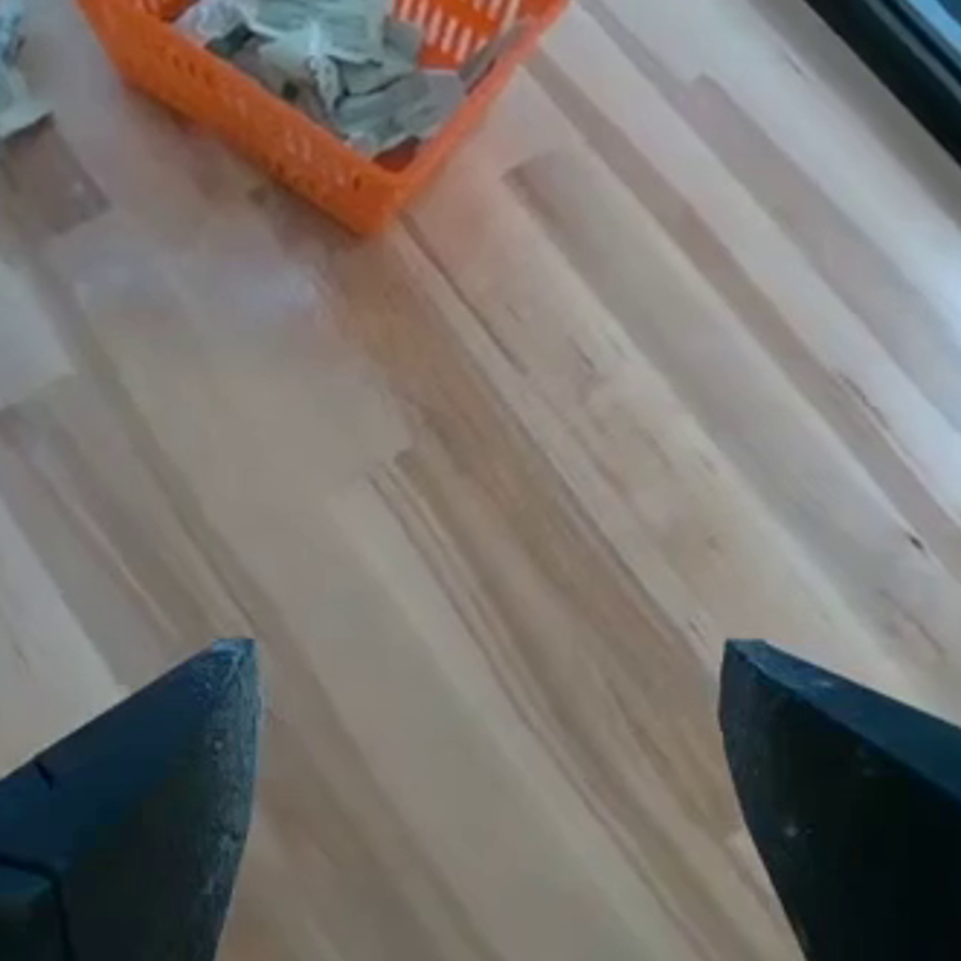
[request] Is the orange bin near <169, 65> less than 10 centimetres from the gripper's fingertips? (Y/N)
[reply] N.
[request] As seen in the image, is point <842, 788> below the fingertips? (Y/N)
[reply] Y.
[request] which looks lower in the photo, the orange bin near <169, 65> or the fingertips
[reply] The fingertips.
